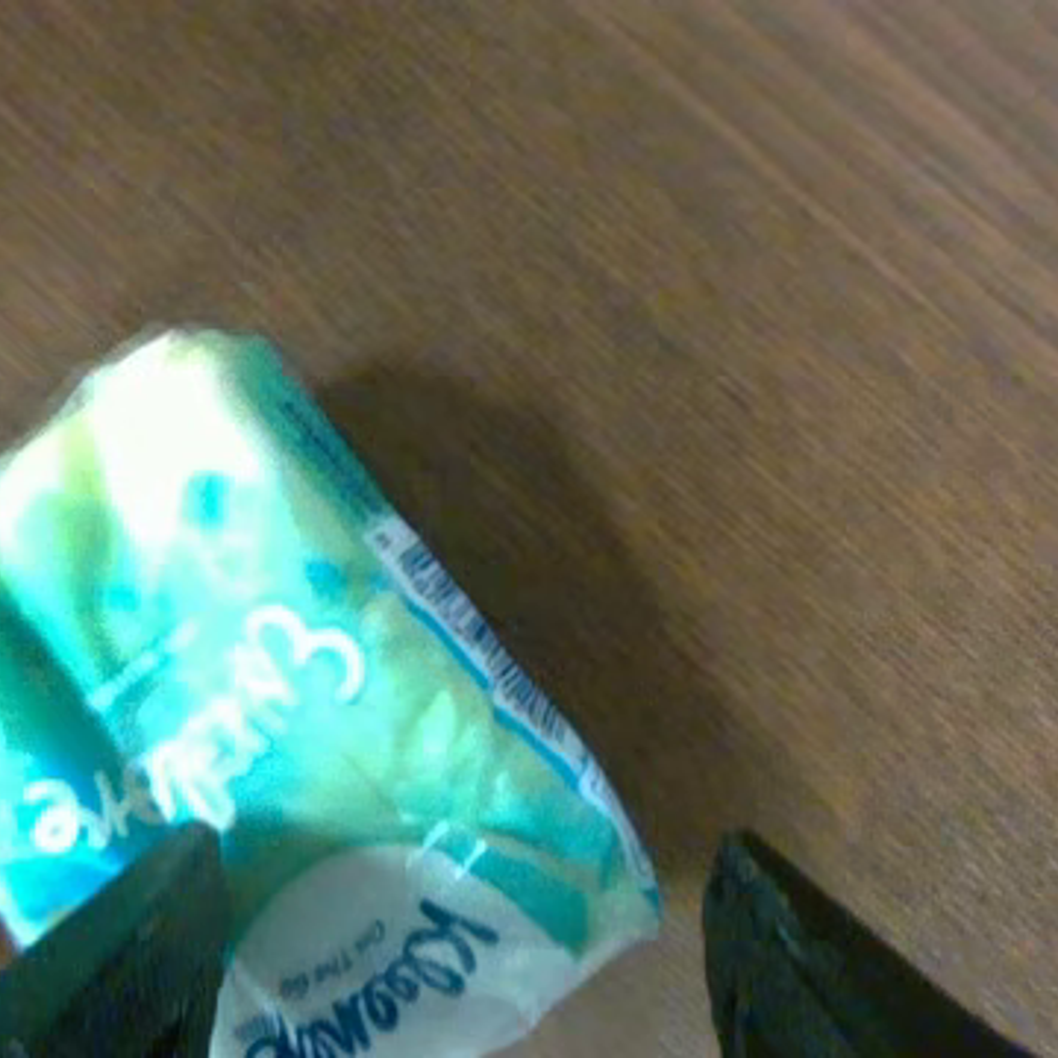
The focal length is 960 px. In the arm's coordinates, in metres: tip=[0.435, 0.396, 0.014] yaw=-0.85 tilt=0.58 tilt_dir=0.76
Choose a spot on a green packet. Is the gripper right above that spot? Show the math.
Green packet: pixel (166, 636)
Where the gripper would land: (459, 875)
Offset right in the picture ~ -0.028 m
Offset up in the picture ~ 0.023 m
Picture right, in the arm's axes = (cos(yaw), sin(yaw)) = (cos(-0.85), sin(-0.85)) = (0.660, -0.751)
Picture up, in the arm's axes = (-sin(yaw), cos(yaw)) = (0.751, 0.660)
Move = offset right * picture right + offset up * picture up = -0.028 * (0.660, -0.751) + 0.023 * (0.751, 0.660) = (-0.001, 0.036) m
New position = tip + move = (0.435, 0.396) + (-0.001, 0.036) = (0.434, 0.432) m
Length of the move = sqrt((-0.001)**2 + 0.036**2) = 0.036 m
Lined up (within 0.02 m)? 0.036 >= 0.02, so no
